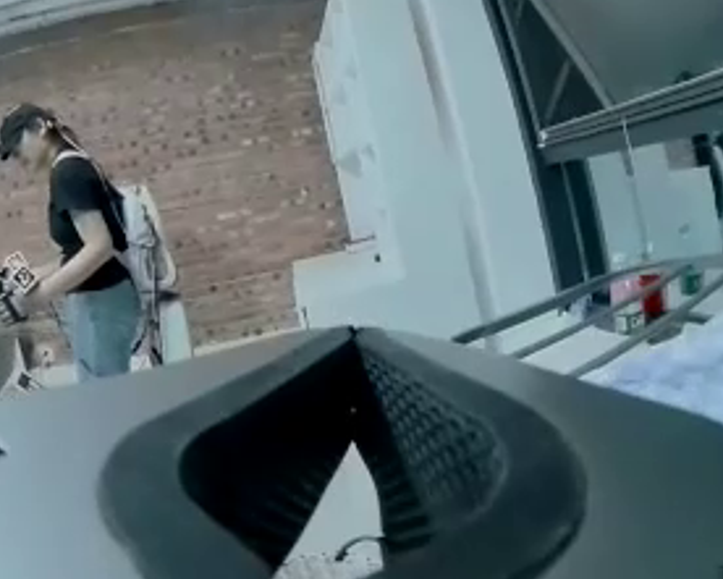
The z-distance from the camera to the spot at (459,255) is 1.387 metres.
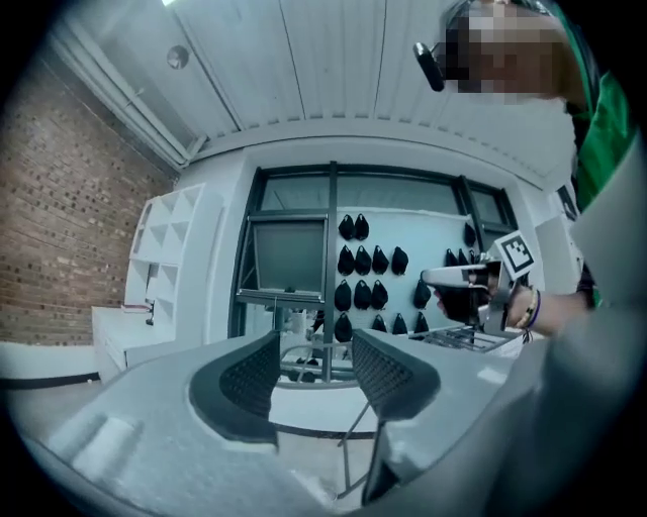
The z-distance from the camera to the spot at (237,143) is 1.427 metres.
